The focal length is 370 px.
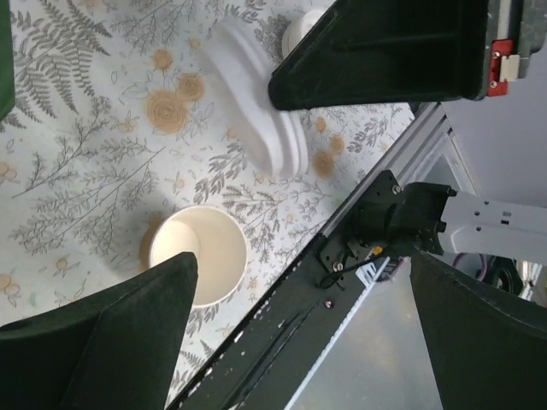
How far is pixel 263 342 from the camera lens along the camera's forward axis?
1.490 feet

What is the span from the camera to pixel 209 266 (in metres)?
0.383

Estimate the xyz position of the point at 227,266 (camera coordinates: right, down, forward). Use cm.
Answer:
(-4.3, 6.0, 36.1)

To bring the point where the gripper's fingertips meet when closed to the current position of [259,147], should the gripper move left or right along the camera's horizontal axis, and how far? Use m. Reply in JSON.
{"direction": "left", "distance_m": 0.019}

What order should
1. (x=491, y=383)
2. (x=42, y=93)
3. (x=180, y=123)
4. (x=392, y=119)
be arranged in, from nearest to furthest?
(x=491, y=383) < (x=42, y=93) < (x=180, y=123) < (x=392, y=119)

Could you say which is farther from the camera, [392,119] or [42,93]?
[392,119]

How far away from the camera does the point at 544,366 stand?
0.200 ft

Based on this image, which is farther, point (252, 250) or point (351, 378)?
point (351, 378)

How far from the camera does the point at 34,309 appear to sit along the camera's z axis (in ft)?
1.105

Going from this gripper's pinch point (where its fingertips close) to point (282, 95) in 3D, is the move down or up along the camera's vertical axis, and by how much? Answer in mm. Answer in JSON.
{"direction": "up", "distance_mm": 67}

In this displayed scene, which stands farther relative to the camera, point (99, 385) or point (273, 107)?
point (273, 107)

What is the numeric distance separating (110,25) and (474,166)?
0.680 m

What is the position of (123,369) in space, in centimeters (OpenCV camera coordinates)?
(-3.7, 4.1, 9.4)

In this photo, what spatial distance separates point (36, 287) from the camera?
0.338m

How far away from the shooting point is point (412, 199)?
17.40 inches

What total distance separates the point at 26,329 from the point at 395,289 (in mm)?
580

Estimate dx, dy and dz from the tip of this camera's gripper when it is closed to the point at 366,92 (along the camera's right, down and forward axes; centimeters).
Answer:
(2.7, -6.8, 0.5)

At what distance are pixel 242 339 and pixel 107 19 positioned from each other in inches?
14.57

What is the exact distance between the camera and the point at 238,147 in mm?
448

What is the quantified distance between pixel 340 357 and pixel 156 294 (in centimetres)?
46.7

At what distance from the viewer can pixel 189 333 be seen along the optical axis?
40.7cm

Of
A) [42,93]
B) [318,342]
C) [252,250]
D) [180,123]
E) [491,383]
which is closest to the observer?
[491,383]

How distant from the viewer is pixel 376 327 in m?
0.559

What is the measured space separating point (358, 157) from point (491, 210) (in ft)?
0.723

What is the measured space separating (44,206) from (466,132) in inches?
27.20

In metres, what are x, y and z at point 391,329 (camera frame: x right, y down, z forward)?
(0.192, 0.202, 0.577)

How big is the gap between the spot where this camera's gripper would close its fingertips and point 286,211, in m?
0.334
